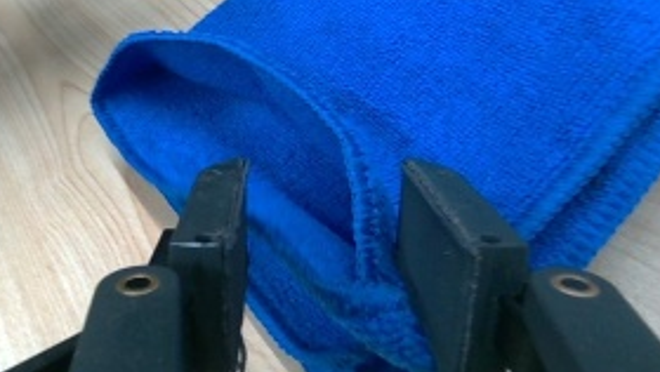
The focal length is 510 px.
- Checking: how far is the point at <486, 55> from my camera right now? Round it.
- 6 in.
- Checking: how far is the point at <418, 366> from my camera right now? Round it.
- 4 in.
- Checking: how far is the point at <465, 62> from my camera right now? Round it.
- 6 in.
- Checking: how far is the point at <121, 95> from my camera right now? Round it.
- 7 in.
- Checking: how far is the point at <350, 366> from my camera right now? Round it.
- 4 in.
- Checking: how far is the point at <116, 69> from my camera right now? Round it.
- 7 in.
